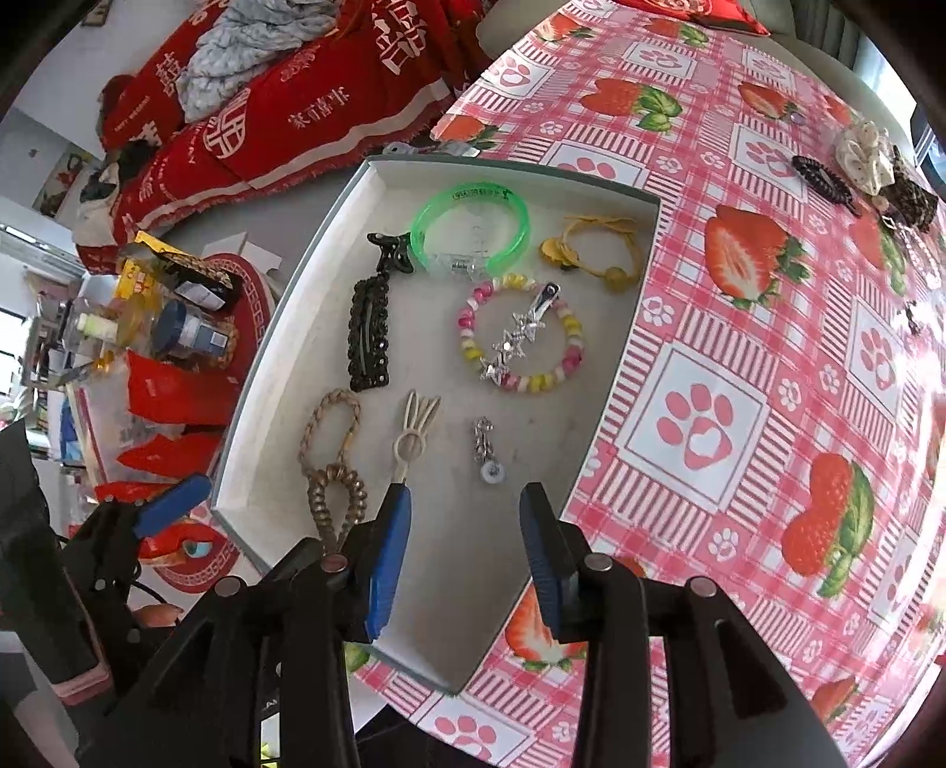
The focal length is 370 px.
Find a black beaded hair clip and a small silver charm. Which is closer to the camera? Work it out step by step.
Black beaded hair clip: pixel (369, 302), depth ≈ 22.5 cm
Small silver charm: pixel (491, 470), depth ≈ 18.8 cm
Compare the depths: 18.8 < 22.5
Closer to the camera: small silver charm
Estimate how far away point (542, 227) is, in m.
0.202
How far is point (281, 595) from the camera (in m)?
0.072
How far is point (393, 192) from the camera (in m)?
0.247
